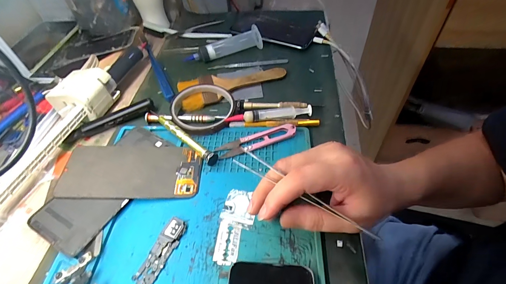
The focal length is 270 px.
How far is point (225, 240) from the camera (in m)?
0.255
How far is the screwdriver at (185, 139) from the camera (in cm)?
34.0
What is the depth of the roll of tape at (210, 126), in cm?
36.7
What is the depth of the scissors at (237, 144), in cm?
33.1
